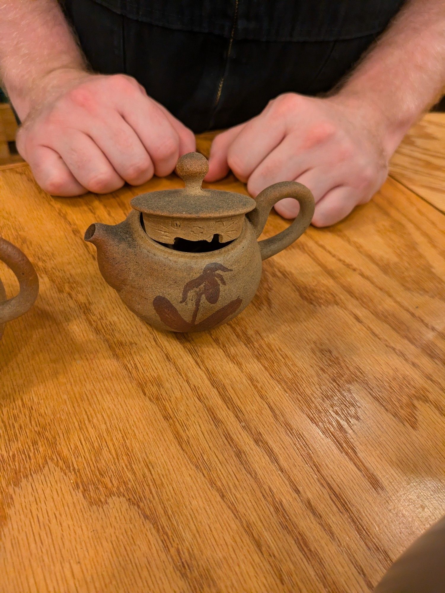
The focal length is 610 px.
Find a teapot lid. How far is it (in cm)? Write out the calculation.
Location: (193, 196)
Endpoints: (133, 197), (254, 201)
Size in pixels = sqrt((254 - 133)^2 + (201 - 197)^2) = 121 px
Real size: about 6.3 cm
Depth = focal length * real size / size in pixels = 610 * 6.3 / 121 = 31.8 cm
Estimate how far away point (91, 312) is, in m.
0.376
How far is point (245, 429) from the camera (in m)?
0.324
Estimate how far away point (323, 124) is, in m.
0.445
